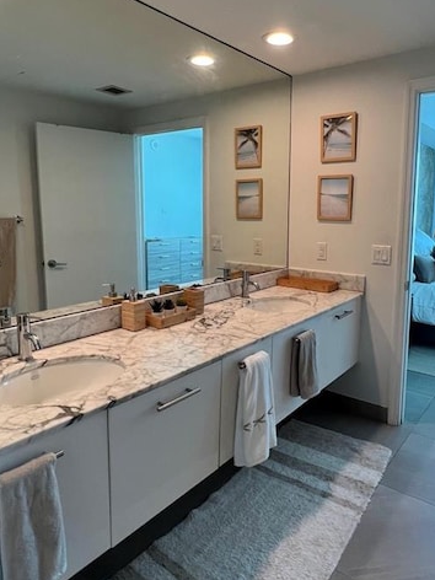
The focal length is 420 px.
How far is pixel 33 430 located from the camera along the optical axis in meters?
1.10

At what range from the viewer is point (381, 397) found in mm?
2811

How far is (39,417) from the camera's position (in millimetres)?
1160

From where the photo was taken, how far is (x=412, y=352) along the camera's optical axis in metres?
4.17

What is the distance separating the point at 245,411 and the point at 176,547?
645 mm

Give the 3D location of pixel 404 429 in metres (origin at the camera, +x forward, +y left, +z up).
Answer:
(2.73, -1.22, -0.89)

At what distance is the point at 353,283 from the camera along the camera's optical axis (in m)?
2.77

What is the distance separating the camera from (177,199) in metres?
2.41

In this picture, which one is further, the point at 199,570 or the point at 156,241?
the point at 156,241

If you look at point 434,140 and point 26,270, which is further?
point 434,140

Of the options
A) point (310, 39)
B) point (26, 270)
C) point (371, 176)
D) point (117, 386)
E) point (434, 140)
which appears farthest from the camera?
point (434, 140)

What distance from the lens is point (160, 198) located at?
231cm

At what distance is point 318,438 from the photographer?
2.66 m

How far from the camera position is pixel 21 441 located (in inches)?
42.1

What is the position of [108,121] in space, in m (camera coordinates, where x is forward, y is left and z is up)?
(1.99, 0.52, 0.82)

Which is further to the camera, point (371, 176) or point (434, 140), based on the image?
point (434, 140)

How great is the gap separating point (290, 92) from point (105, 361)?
223 centimetres

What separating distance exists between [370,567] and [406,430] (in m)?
1.17

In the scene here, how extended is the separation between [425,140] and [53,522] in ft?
19.6

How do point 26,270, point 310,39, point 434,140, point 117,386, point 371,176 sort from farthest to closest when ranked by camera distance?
point 434,140, point 371,176, point 310,39, point 26,270, point 117,386

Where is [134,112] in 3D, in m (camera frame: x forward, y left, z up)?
(2.09, 0.42, 0.91)

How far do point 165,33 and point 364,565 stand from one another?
2567mm

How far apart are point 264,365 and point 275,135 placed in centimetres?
173
